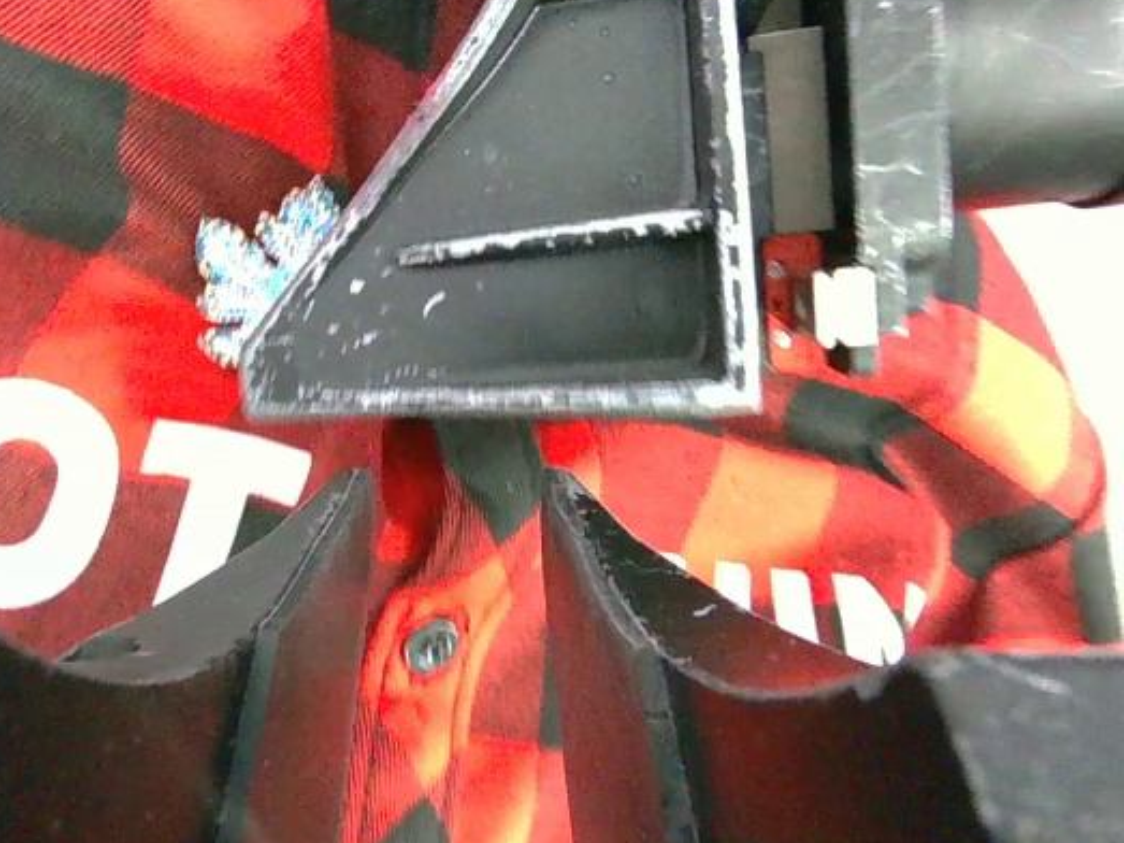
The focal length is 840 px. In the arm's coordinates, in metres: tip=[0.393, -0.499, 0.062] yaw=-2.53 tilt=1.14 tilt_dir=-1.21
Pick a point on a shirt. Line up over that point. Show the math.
Shirt: at (31, 80)
Going straight down, the gripper lands at: (421, 495)
Error right in the image ~ -0.074 m
Error up in the image ~ 0.067 m
Image right, in the arm's axes = (cos(yaw), sin(yaw)) = (cos(-2.53), sin(-2.53)) = (-0.819, -0.574)
Image up, in the arm's axes = (-sin(yaw), cos(yaw)) = (0.574, -0.819)
Move = error right * image right + error up * image up = -0.074 * (-0.819, -0.574) + 0.067 * (0.574, -0.819) = (0.099, -0.012) m
Target = tip + move = (0.393, -0.499) + (0.099, -0.012) = (0.492, -0.511) m
Distance to move = sqrt(0.099**2 + (-0.012)**2) = 0.100 m
Lined up to begin with (within 0.02 m)? 0.100 >= 0.02, so no
